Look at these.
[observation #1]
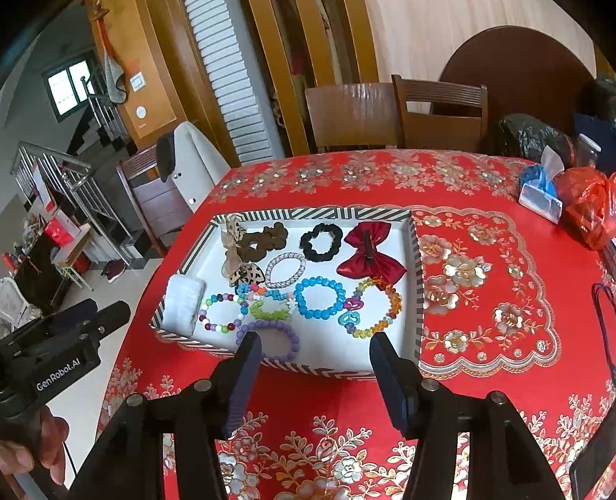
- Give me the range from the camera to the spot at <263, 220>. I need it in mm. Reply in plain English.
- Estimated at 396 mm.
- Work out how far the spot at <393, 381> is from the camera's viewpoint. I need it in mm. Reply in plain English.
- I'd say 77 mm.
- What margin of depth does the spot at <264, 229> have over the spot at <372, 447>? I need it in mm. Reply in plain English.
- The spot at <264, 229> sits 205 mm further back.
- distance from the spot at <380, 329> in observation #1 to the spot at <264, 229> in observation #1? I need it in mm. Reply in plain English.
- They're about 221 mm apart.
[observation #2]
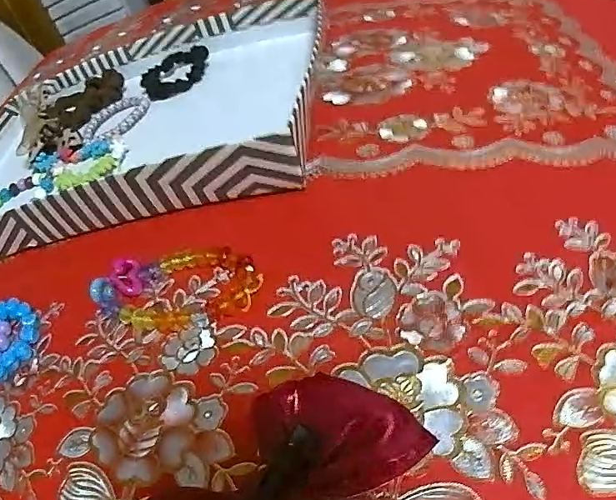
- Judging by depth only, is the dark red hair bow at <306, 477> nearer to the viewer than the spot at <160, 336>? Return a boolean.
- True
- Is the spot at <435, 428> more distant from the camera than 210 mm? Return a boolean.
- False
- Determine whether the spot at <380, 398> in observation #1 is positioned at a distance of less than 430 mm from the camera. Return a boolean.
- True
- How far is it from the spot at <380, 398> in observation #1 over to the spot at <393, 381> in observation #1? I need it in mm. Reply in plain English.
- That's roughly 153 mm.
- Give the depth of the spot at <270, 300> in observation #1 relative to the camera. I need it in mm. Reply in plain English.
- 301 mm.
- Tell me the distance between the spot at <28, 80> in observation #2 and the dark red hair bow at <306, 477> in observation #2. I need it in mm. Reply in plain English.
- Straight line: 718 mm.
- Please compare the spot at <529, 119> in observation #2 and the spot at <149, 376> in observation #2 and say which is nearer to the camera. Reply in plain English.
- The nearer one is the spot at <149, 376> in observation #2.
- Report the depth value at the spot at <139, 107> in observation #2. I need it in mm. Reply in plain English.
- It's about 387 mm away.
